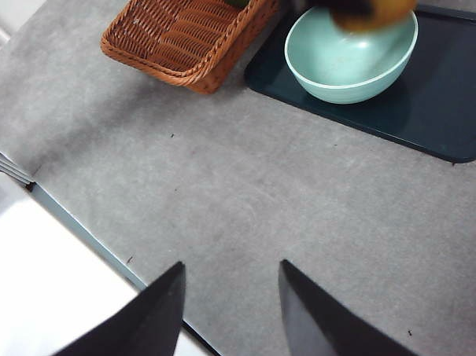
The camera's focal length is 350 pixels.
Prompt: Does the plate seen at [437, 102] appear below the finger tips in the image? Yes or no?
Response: no

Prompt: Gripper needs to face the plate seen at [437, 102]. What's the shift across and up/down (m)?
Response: 0.20 m right / 0.02 m up

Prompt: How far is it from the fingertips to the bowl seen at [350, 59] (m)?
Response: 0.34 m

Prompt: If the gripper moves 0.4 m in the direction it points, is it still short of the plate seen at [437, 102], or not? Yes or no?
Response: no

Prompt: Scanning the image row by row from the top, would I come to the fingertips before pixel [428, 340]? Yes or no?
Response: yes

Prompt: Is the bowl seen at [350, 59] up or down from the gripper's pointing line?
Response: up

